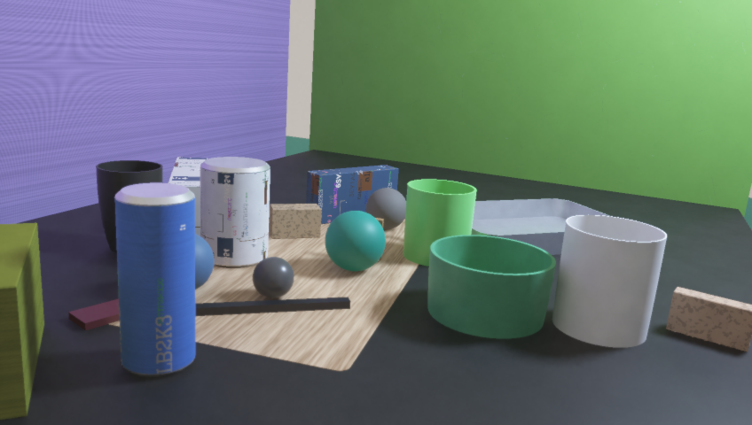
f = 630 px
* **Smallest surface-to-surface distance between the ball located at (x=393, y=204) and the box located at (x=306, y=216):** 7.1 centimeters
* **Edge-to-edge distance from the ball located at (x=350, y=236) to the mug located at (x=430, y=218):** 4.4 centimeters
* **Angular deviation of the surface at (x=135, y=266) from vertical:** 0 deg
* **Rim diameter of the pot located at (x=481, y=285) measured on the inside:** 11.0 centimeters
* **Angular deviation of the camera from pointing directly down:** 75 deg
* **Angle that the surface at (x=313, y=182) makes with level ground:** 90 deg
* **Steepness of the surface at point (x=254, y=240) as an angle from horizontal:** 90 deg
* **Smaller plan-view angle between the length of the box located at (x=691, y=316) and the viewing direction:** 56 deg
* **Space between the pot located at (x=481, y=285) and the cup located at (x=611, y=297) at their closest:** 0.5 centimeters
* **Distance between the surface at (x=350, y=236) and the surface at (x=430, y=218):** 10.5 centimeters
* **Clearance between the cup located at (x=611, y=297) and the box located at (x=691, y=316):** 2.3 centimeters
